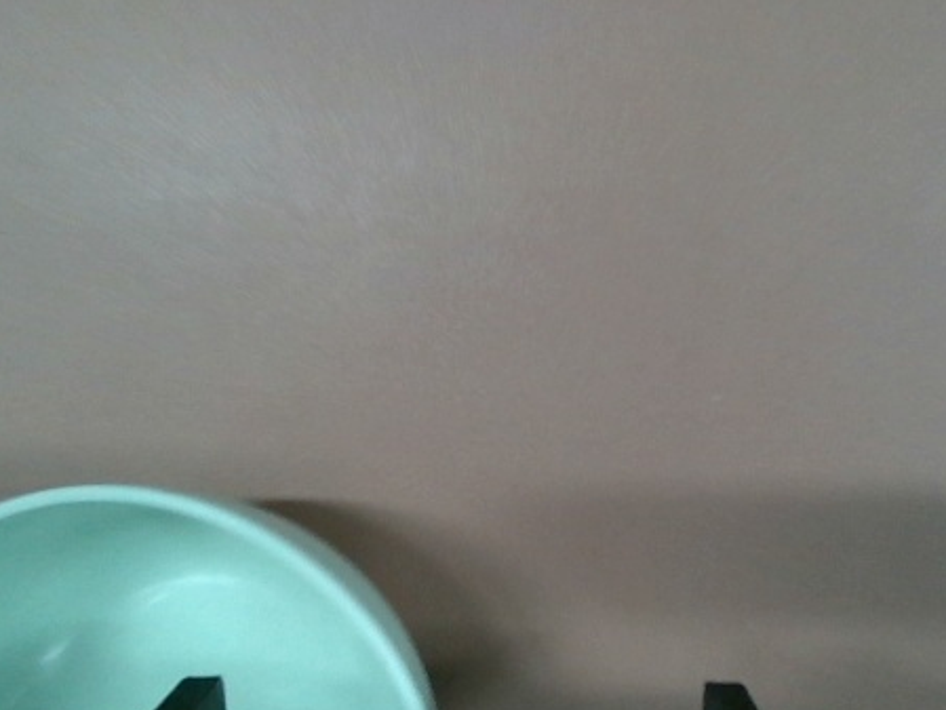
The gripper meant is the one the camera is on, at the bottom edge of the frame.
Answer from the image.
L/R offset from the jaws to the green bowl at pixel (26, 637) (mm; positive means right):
-115
